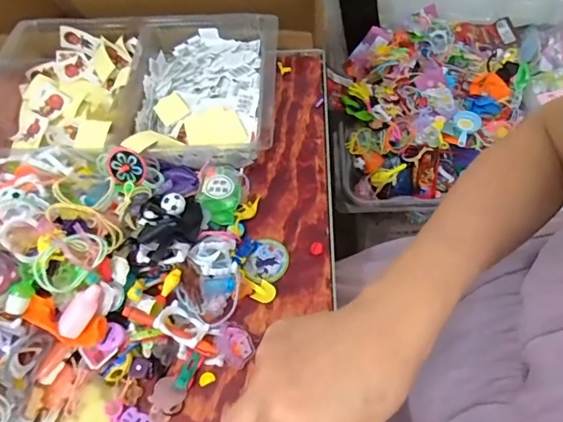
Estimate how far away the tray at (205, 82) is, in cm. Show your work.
Edges: (198, 16), (198, 169)
Physical size ≈ 18.0 cm
Size in pixels = 169 - 16 = 153 px
Focal length ≈ 450 px
Distance from the camera = focal length · physical size / size in pixels = 450 · 18.0 / 153 = 52.9 cm
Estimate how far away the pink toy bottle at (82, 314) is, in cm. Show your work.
Edges: (99, 284), (62, 337)
Physical size ≈ 5.4 cm
Size in pixels = √((99 - 62)² + (337 - 284)²) = 65 px
Distance from the camera = focal length · physical size / size in pixels = 450 · 5.4 / 65 = 37.4 cm
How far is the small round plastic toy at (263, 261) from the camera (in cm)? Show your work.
Edges: (275, 240), (254, 279)
Physical size ≈ 4.4 cm
Size in pixels = √((275 - 254)² + (279 - 240)²) = 44 px
Distance from the camera = focal length · physical size / size in pixels = 450 · 4.4 / 44 = 45.0 cm
